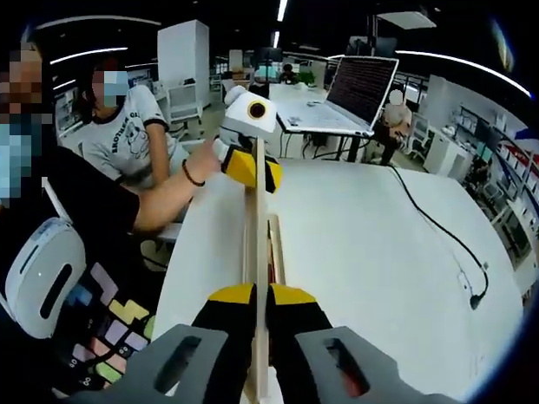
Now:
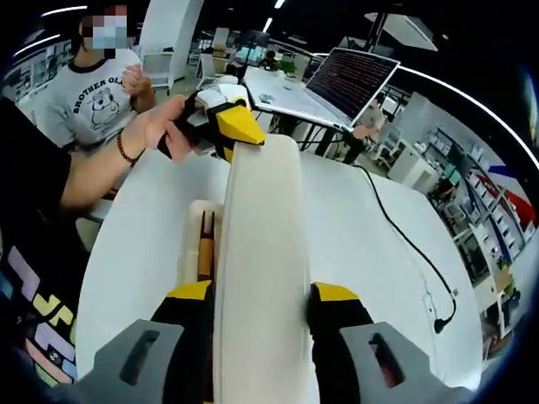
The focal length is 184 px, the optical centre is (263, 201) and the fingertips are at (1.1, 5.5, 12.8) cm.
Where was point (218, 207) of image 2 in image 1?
[271, 217]
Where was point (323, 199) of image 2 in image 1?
[356, 201]
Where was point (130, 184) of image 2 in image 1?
[196, 206]
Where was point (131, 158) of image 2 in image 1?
[200, 182]
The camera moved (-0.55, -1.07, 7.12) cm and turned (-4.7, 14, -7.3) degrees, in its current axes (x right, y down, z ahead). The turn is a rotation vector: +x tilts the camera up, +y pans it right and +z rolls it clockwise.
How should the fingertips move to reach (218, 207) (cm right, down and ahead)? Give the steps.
Same point in image 1: (271, 217)
Lens distortion: small
With the camera's turn undone = (271, 217) rotated by (4.7, -14, 7.3) degrees = (225, 200)
Disparity in x = 225 − 218 = 7 px, too small to triangulate
Depth ≈ 24.6 cm
Right of the camera ≈ -6.2 cm
Down from the camera ≈ 0.8 cm
Offset = (right, down, depth) − fingertips = (-6.2, 0.8, 24.6) − (1.1, 5.5, 12.8) = (-7.3, -4.7, 11.8) cm
Between the fingers? no
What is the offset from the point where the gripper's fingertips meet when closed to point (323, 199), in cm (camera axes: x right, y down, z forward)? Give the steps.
Same point in image 1: (356, 201)
Lens distortion: too large to triangulate
Depth ≈ 35.4 cm
Right of the camera ≈ 12.0 cm
Down from the camera ≈ -0.4 cm
Offset = (right, down, depth) − fingertips = (12.0, -0.4, 35.4) − (1.1, 5.5, 12.8) = (10.9, -5.9, 22.6) cm
Between the fingers? no
